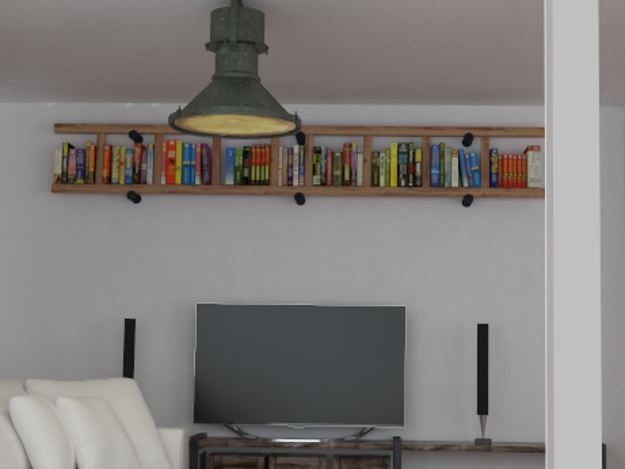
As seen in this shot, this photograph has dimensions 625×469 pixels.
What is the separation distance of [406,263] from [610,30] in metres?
2.13

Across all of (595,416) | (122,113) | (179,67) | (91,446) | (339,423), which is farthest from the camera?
(122,113)

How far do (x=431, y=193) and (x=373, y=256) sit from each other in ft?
1.72

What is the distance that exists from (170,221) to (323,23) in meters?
2.15

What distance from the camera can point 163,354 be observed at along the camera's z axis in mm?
7249

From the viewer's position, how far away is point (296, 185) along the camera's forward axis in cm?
715

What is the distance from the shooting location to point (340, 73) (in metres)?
6.57

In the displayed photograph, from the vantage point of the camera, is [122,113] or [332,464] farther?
[122,113]

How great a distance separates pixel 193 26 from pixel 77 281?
2.24 m

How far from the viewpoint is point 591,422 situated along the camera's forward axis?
2200 mm

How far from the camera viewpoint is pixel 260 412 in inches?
275

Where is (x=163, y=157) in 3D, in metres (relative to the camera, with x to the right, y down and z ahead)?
(-0.89, -0.46, 7.21)

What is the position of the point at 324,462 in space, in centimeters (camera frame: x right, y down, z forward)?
(7, 130, 684)

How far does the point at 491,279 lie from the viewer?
7.20 metres

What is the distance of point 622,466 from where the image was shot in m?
7.04

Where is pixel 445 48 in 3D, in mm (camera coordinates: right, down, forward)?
(664, -930, 5997)

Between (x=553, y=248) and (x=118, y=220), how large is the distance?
17.6 feet

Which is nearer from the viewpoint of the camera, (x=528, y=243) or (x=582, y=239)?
(x=582, y=239)

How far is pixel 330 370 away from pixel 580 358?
4.83 metres

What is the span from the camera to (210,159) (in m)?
7.30

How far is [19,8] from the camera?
546 centimetres

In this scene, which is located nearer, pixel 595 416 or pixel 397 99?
pixel 595 416

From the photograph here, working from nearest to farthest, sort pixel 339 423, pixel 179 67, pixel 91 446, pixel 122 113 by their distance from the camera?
pixel 91 446
pixel 179 67
pixel 339 423
pixel 122 113
